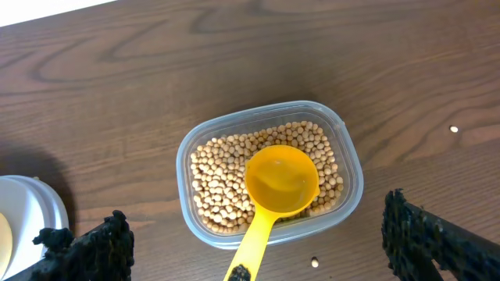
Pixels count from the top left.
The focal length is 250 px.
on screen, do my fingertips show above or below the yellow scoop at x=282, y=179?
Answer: below
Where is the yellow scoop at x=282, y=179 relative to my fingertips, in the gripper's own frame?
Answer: right: 1.2 inches / down: 2.3 inches / forward: 4.9 inches
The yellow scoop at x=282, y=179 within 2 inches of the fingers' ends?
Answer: no
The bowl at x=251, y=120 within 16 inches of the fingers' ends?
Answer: yes
